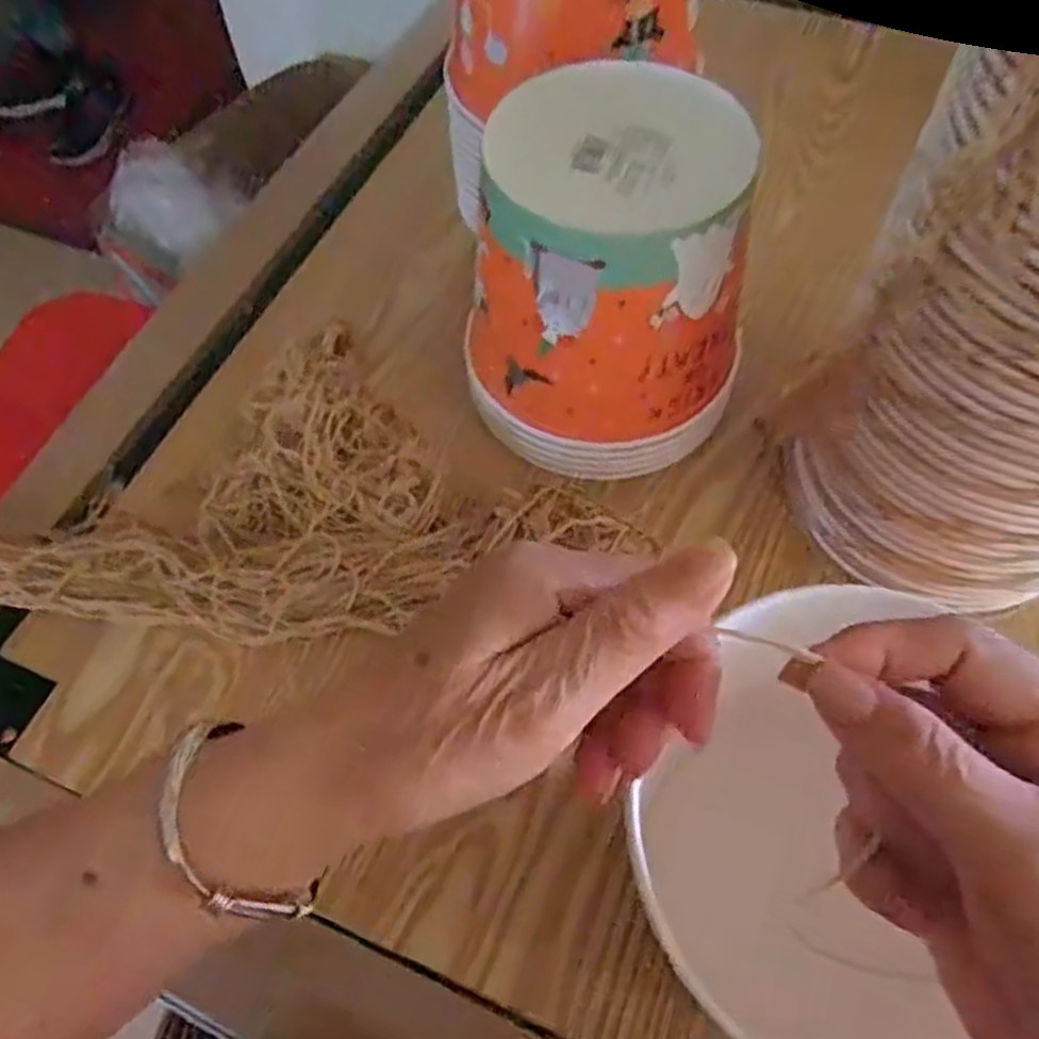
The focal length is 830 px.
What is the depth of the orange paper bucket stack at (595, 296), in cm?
44.7
